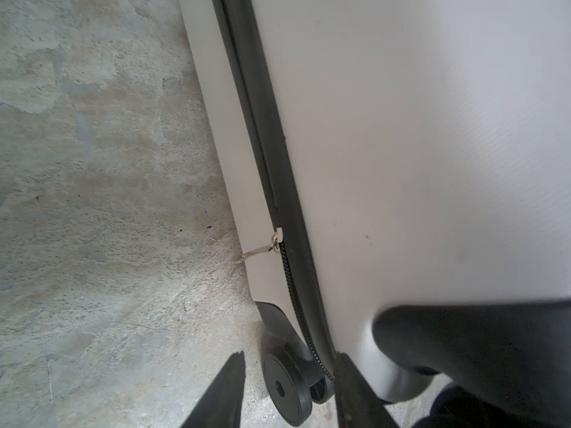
The straight-line distance between the gripper tips and the wheel at (x=288, y=390) is 110 mm.
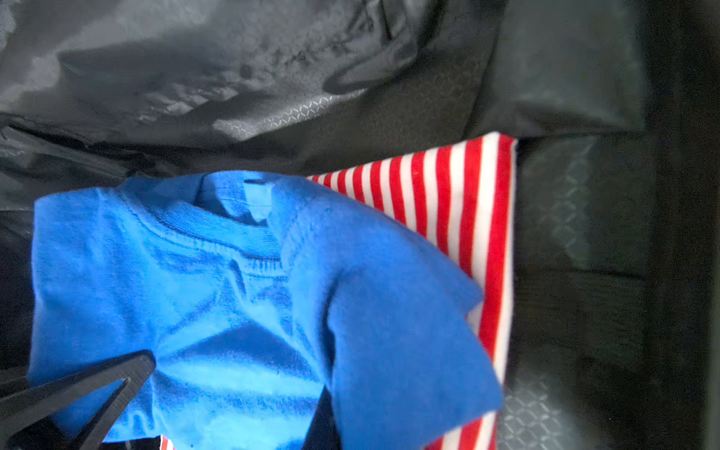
The straight-line distance between the gripper tips and the blue shirt at (x=183, y=296) is 114 mm.
